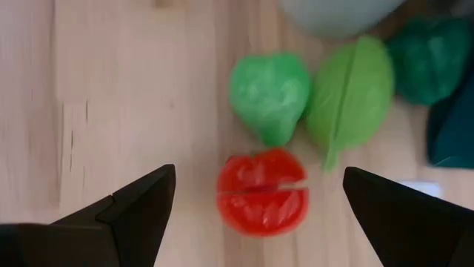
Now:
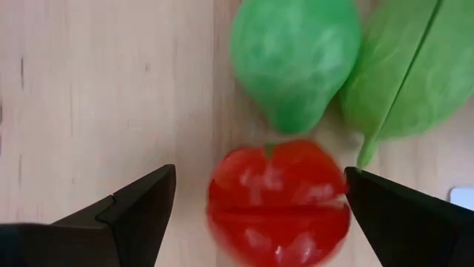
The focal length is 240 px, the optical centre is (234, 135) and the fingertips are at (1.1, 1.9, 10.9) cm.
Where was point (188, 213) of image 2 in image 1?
[205, 203]
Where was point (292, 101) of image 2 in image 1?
[270, 125]
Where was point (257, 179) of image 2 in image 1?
[248, 174]
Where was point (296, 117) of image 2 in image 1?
[274, 135]
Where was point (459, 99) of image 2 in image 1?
[378, 119]
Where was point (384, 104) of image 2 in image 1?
[329, 127]
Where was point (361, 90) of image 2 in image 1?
[315, 118]
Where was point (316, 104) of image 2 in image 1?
[285, 126]
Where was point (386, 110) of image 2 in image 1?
[332, 131]
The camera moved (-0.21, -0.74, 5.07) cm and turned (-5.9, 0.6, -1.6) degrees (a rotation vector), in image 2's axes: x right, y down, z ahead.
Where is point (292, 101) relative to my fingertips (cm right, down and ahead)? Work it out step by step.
In image 1: (270, 125)
Lens distortion: small
Corrected for the turn = (270, 125) rotated by (5.9, -0.6, 1.6) degrees = (268, 101)
Disparity in x = 268 - 292 = -24 px
Pixels from centre = 268 - 234 = 34 px
Depth = (focal length * move right - pixels from centre * move ahead) / disparity = (240 * (-0.21) - 34 * 5.07) / (-24) = (-50.4 - 172.38) / (-24) = -222.78 / (-24) = 9.3 cm
Right of the camera = (x - centre x) * depth / focal length = (292 - 234) * 9.3 / 240 = 2.2 cm
Down from the camera = (y - centre y) * depth / focal length = (101 - 135) * 9.3 / 240 = -1.3 cm
Offset = (right, down, depth) - fingertips = (2.2, -1.3, 9.3) - (1.1, 1.9, 10.9) = (1.1, -3.2, -1.6) cm
Between the fingers? no
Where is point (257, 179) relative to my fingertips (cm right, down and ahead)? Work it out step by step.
In image 1: (248, 174)
Lens distortion: small
Corrected for the turn = (248, 174) rotated by (5.9, -0.6, 1.6) degrees = (245, 149)
Disparity in y = 149 - 179 = -30 px
Pixels from centre = 149 - 135 = 14 px
Depth = (focal length * move down - pixels from centre * move ahead) / disparity = (240 * (-0.74) - 14 * 5.07) / (-30) = (-177.6 - 70.98) / (-30) = -248.58 / (-30) = 8.3 cm
Right of the camera = (x - centre x) * depth / focal length = (257 - 234) * 8.3 / 240 = 0.8 cm
Down from the camera = (y - centre y) * depth / focal length = (179 - 135) * 8.3 / 240 = 1.5 cm
Offset = (right, down, depth) - fingertips = (0.8, 1.5, 8.3) - (1.1, 1.9, 10.9) = (-0.3, -0.4, -2.6) cm
Between the fingers? maybe
